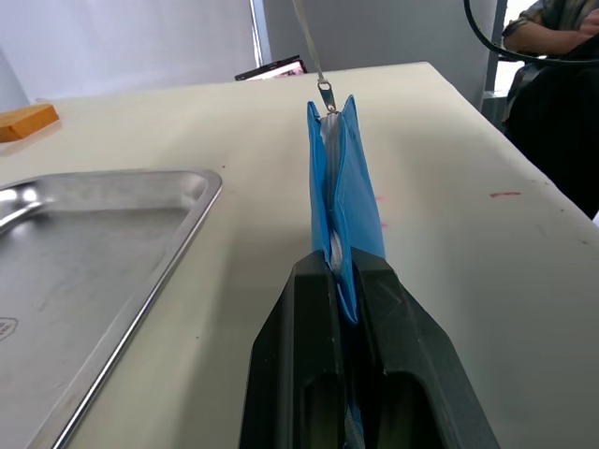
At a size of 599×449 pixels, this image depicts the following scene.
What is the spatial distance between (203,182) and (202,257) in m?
0.08

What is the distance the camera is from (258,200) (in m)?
0.28

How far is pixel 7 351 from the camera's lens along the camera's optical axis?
188mm

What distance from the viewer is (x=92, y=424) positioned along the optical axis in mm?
143

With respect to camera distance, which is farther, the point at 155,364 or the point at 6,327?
the point at 6,327

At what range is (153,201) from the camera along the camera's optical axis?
11.95 inches

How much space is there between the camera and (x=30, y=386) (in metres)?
0.17

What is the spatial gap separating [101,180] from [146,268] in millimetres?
138

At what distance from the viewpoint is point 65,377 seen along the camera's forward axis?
166 millimetres

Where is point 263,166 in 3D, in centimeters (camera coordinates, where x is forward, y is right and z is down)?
(33.2, -3.4, -5.3)

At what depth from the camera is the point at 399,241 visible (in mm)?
214

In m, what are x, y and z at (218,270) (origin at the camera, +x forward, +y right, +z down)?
(0.214, -0.048, 0.027)

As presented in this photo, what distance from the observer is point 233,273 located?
210mm

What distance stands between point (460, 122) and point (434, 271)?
236mm

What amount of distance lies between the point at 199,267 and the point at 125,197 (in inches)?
5.45

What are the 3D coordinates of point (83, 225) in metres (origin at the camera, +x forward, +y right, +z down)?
(0.292, -0.175, 0.001)

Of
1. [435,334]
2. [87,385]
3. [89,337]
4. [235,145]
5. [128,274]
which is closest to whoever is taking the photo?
[435,334]

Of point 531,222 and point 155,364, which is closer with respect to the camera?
point 155,364

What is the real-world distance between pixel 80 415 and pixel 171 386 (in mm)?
35

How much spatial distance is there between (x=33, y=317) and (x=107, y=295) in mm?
43

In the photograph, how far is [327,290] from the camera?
71 mm

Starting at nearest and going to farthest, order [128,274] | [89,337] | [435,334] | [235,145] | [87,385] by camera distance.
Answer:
[435,334] < [87,385] < [89,337] < [128,274] < [235,145]

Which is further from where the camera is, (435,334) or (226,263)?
(226,263)
